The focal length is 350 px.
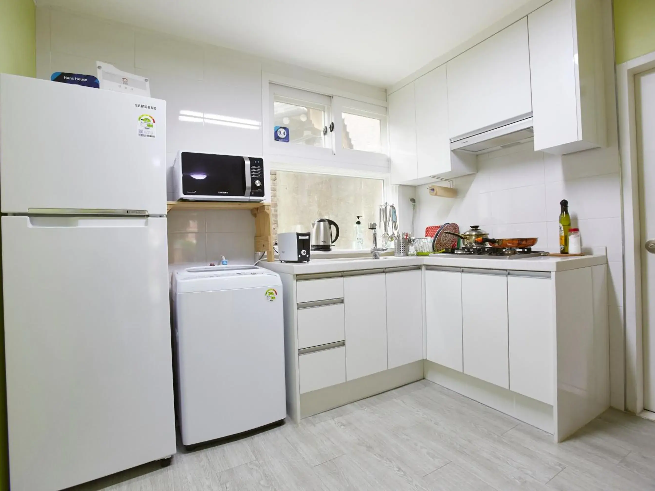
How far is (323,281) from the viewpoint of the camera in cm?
212

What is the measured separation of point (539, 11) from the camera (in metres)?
2.03

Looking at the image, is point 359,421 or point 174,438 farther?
point 359,421

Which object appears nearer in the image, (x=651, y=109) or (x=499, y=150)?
(x=651, y=109)

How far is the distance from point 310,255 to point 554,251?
64.8 inches

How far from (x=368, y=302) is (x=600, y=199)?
5.05ft

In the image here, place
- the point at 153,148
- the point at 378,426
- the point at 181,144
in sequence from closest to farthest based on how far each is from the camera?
the point at 153,148
the point at 378,426
the point at 181,144

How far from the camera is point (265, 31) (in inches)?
92.0

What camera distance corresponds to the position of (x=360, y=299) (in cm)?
226

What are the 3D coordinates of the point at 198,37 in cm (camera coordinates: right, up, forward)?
(-88, 142, 240)

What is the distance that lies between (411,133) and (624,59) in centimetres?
142

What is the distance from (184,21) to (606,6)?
2566mm

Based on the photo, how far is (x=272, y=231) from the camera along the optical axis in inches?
104

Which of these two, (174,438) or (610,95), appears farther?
(610,95)

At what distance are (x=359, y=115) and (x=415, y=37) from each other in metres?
0.88

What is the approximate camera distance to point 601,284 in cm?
203

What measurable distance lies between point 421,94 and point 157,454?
2992mm

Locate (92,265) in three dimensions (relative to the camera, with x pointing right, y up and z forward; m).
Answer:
(-1.01, -0.08, 1.53)

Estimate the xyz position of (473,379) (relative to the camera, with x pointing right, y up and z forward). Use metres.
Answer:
(0.95, -0.88, 2.26)

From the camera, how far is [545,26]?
200cm

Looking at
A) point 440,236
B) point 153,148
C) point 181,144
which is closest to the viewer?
point 153,148

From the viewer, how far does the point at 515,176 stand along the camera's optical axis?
98.5 inches

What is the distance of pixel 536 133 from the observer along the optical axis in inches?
81.6
